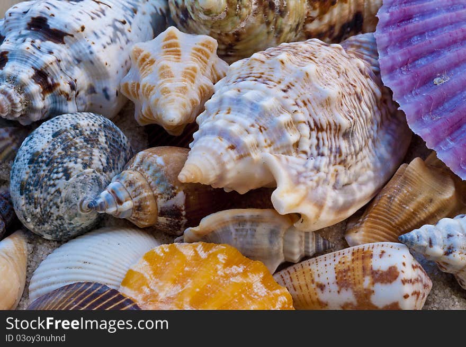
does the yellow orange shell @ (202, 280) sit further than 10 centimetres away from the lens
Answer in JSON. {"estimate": true}
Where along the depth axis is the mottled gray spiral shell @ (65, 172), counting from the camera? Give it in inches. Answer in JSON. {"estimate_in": 8.2}
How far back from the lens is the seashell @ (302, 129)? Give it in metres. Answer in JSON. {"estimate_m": 0.197}
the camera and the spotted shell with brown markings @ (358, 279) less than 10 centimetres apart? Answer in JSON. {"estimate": false}
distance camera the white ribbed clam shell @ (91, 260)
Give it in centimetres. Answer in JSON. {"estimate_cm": 20.4}
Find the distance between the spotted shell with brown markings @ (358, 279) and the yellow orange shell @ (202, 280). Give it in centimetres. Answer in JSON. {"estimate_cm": 3.8}
